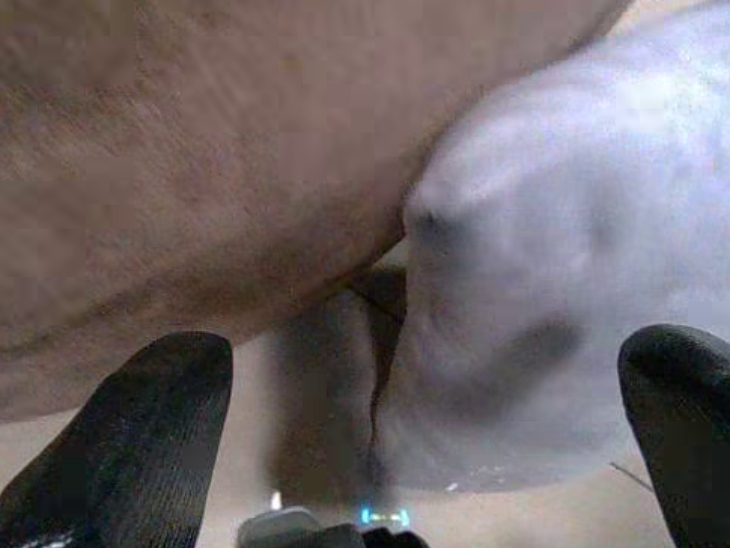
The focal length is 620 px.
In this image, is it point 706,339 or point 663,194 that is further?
point 663,194

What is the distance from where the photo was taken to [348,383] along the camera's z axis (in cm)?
50.2

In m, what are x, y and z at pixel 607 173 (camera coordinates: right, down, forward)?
(0.055, -0.023, 0.141)

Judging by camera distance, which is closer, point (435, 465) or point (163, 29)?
point (163, 29)

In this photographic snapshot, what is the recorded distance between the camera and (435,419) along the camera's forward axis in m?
0.261

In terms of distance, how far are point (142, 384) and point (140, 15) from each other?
0.079 m

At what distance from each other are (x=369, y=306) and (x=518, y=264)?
1.223 feet

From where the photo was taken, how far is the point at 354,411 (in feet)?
1.628

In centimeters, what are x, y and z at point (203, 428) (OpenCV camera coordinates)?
(-2.2, 2.1, 8.4)

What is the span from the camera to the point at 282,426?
49.1 cm

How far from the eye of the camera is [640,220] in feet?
0.467

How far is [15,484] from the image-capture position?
0.208ft

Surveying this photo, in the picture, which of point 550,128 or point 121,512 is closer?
point 121,512

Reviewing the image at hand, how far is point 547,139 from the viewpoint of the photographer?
0.477ft

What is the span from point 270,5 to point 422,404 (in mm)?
174

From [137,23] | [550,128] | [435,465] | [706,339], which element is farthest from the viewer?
[435,465]

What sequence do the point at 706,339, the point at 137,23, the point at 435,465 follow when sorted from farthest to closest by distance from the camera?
the point at 435,465
the point at 137,23
the point at 706,339

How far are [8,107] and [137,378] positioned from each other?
0.076 meters

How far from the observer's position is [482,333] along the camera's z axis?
178mm

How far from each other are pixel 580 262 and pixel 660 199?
0.074ft

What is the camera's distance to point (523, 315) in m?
0.162

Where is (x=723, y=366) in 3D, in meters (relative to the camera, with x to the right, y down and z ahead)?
(0.046, 0.012, 0.078)
